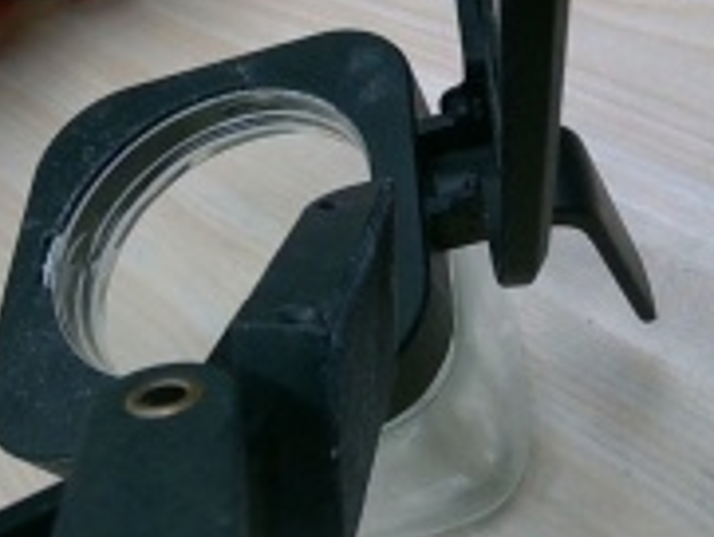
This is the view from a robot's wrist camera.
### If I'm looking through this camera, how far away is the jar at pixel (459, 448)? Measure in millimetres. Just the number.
199

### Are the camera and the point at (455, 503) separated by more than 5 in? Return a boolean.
True

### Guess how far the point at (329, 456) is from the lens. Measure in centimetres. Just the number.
7

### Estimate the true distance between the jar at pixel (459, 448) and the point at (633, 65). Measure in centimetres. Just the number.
12

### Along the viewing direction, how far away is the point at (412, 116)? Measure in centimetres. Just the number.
14

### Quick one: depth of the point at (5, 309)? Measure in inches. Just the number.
6

